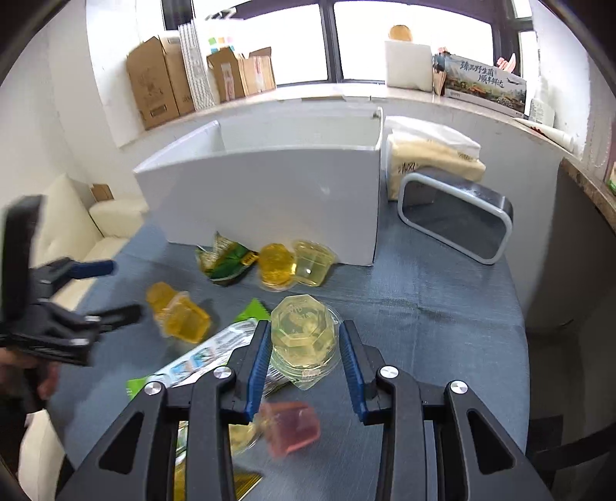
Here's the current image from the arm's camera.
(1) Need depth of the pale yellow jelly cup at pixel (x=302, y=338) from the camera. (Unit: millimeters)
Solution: ~107 mm
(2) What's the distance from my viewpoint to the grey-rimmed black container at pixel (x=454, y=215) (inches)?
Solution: ~8.2 in
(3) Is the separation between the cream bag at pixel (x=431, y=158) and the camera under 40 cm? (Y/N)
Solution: Y
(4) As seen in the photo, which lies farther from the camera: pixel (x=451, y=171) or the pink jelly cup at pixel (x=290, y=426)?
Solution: pixel (x=451, y=171)
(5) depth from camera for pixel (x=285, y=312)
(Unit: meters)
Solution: ~0.117 m
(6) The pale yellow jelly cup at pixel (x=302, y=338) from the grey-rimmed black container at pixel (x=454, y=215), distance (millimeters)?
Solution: ~208 mm
